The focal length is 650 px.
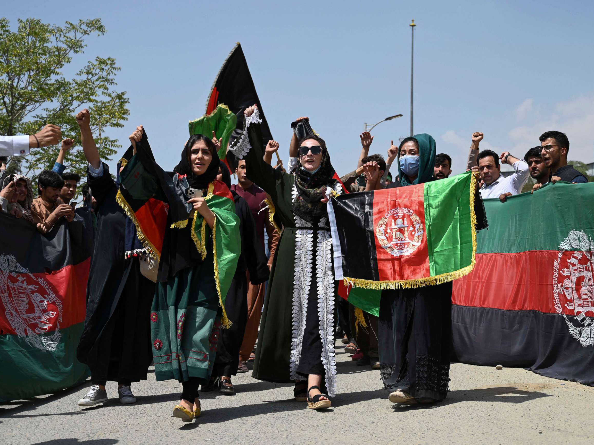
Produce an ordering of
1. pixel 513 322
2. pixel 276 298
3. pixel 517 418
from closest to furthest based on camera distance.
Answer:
pixel 517 418, pixel 276 298, pixel 513 322

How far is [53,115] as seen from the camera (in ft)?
71.3

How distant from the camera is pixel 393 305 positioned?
5.21 metres

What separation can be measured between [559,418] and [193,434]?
94.2 inches

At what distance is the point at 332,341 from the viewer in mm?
5282

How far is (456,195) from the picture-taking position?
17.1 feet

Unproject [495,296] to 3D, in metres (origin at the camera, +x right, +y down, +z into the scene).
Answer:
(2.15, 0.80, 7.00)

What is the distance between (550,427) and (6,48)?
2083 centimetres

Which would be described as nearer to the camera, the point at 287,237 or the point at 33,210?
the point at 287,237

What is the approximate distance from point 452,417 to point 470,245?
1345mm

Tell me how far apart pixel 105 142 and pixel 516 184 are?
1776cm

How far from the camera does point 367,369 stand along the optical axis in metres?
7.23

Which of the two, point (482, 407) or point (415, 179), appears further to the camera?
point (415, 179)

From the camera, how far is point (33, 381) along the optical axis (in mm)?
5784

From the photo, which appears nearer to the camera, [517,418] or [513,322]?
[517,418]

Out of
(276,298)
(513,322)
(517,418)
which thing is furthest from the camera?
(513,322)

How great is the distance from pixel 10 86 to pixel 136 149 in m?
18.1

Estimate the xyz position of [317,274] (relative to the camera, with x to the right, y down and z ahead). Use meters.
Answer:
(0.17, 0.43, 5.37)

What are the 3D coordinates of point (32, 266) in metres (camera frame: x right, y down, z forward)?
(-2.57, 0.43, 6.36)

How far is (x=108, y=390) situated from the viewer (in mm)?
6235

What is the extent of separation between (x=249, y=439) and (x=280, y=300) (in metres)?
1.56

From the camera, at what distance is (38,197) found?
281 inches

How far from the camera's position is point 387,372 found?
510 cm
